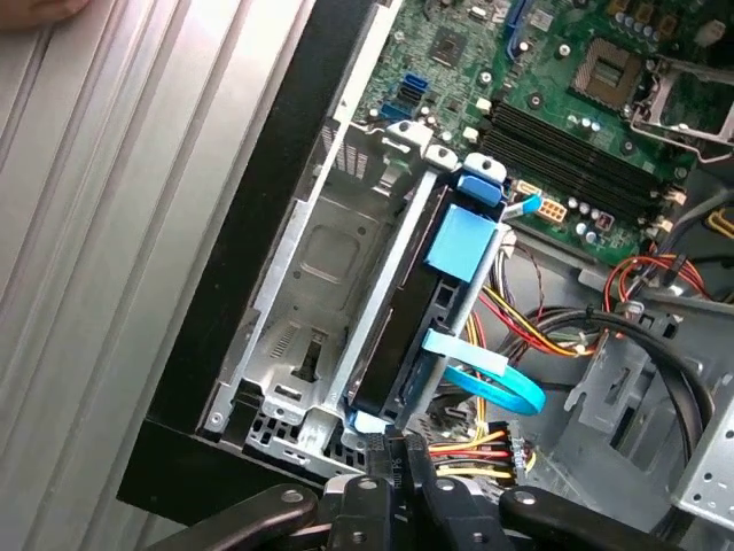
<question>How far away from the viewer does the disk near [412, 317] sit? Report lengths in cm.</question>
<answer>19.1</answer>
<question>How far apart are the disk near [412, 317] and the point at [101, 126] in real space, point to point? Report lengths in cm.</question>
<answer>28.4</answer>
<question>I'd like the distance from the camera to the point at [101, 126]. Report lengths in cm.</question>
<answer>32.8</answer>
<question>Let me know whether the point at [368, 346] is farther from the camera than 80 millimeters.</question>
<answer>yep</answer>
